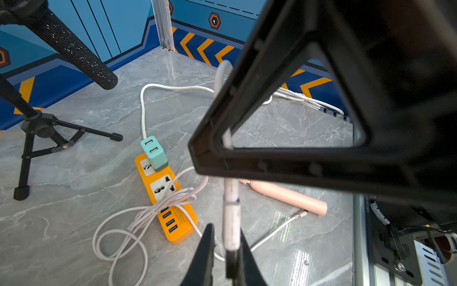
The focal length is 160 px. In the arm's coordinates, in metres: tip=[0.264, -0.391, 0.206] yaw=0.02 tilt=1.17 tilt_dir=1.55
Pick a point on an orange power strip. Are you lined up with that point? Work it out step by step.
Orange power strip: pixel (175, 223)
Where the gripper would land if lowered straight down: (223, 230)
Error right in the picture ≈ -0.058 m
Error up in the picture ≈ 0.043 m
Picture right, in the arm's axes = (cos(yaw), sin(yaw)) = (cos(0.02), sin(0.02)) = (1.000, 0.020)
Picture up, in the arm's axes = (-sin(yaw), cos(yaw)) = (-0.020, 1.000)
Move = error right · picture right + error up · picture up = -0.058 · (1.000, 0.020) + 0.043 · (-0.020, 1.000) = (-0.059, 0.042) m
Goal = tip + move = (0.264, -0.391) + (-0.059, 0.042) = (0.205, -0.349) m
Length of the move = √((-0.059)² + 0.042²) = 0.072 m
Lined up (within 0.02 m)? 0.072 ≥ 0.02, so no
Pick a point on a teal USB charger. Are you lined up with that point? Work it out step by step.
Teal USB charger: pixel (153, 149)
Where the gripper would land if lowered straight down: (223, 230)
Error right in the picture ≈ -0.103 m
Error up in the picture ≈ 0.134 m
Picture right, in the arm's axes = (cos(yaw), sin(yaw)) = (cos(0.02), sin(0.02)) = (1.000, 0.020)
Picture up, in the arm's axes = (-sin(yaw), cos(yaw)) = (-0.020, 1.000)
Move = error right · picture right + error up · picture up = -0.103 · (1.000, 0.020) + 0.134 · (-0.020, 1.000) = (-0.106, 0.132) m
Goal = tip + move = (0.264, -0.391) + (-0.106, 0.132) = (0.158, -0.259) m
Length of the move = √((-0.106)² + 0.132²) = 0.169 m
Lined up (within 0.02 m)? 0.169 ≥ 0.02, so no
